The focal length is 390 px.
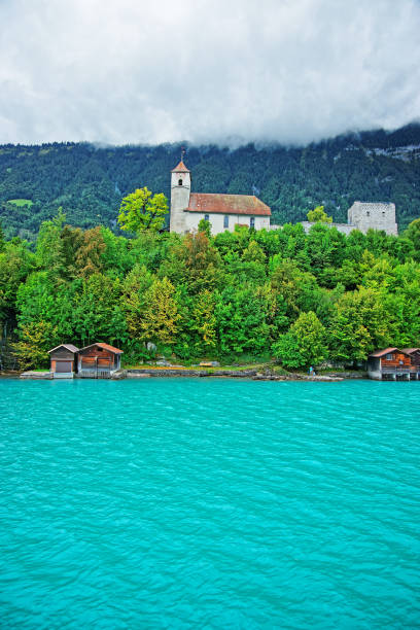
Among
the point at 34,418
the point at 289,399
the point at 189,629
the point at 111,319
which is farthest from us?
the point at 111,319

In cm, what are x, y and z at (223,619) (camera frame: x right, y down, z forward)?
(30, 665, 859)

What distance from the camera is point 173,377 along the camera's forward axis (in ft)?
141

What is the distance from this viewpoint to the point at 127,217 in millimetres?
65312

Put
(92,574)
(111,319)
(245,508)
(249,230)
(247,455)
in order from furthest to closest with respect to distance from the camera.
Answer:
(249,230), (111,319), (247,455), (245,508), (92,574)

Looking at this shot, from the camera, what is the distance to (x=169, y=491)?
14.6 meters

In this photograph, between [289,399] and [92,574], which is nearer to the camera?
[92,574]

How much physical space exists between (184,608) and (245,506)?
495 cm

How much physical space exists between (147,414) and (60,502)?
12.2 metres

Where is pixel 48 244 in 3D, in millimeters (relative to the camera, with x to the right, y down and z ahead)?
(-21902, -9587, 53438)

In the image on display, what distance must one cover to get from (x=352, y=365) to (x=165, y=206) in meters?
39.4

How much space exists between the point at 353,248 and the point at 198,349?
35.3 meters

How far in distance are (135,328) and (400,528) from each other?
36.7 meters

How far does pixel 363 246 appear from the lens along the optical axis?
68000mm

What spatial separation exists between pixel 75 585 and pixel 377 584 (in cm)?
743

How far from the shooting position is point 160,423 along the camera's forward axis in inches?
927

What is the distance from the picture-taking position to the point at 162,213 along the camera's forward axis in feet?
219

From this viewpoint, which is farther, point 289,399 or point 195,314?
point 195,314

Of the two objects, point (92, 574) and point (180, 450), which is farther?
point (180, 450)

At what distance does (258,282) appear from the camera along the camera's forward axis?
56.1 metres

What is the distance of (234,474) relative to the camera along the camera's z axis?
1622 cm

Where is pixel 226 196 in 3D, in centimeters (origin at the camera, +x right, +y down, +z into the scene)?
(305, -2133, 7050)

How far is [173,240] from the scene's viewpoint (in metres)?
59.5
